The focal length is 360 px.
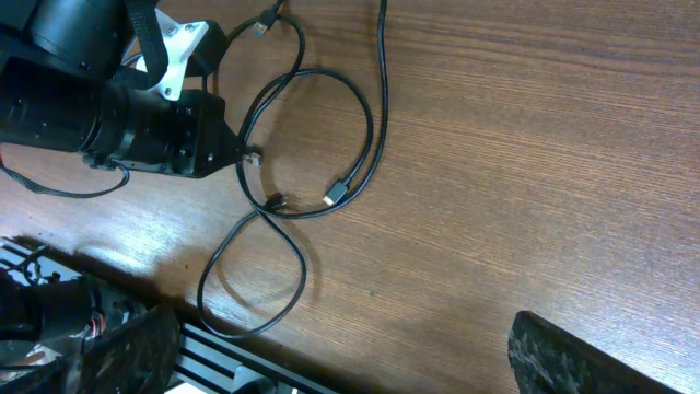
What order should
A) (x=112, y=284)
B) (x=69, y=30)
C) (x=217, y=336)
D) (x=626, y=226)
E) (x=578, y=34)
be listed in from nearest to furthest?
(x=69, y=30)
(x=626, y=226)
(x=578, y=34)
(x=217, y=336)
(x=112, y=284)

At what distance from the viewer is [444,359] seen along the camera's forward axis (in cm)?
31.0

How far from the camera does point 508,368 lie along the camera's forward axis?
29.3cm

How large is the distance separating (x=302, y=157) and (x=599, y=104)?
26.9 cm

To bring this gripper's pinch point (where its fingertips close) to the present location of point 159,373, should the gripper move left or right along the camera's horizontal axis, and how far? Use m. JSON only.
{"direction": "left", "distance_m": 0.045}

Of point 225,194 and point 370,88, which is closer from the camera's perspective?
point 370,88

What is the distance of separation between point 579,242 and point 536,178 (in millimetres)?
60

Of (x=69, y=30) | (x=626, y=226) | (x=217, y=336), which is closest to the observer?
(x=69, y=30)

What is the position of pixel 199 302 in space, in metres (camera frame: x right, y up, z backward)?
(-0.166, -0.120, -0.398)

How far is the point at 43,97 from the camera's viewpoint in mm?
189

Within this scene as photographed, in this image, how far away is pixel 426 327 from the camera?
0.318 m

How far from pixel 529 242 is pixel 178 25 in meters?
0.341

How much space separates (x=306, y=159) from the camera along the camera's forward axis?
37.2cm

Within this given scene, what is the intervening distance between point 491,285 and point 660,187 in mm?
146

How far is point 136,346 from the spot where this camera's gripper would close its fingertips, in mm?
49

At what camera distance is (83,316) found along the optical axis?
393 millimetres

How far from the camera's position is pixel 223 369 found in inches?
14.43

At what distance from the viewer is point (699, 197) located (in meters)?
0.261

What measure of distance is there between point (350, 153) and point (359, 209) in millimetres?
57

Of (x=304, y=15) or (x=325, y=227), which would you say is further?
(x=304, y=15)

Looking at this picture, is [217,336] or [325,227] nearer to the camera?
[325,227]

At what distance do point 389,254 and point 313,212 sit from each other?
0.087 meters

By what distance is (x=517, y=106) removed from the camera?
1.008 feet

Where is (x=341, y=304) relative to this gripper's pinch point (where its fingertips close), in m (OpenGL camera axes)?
(-0.005, -0.071, -0.251)

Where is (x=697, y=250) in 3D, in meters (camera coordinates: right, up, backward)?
(0.257, -0.040, -0.259)

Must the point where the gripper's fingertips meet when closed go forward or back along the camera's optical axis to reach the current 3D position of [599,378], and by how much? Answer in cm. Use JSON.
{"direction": "back", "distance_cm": 3.2}

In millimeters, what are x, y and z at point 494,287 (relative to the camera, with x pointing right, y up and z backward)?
(126, -78, -302)
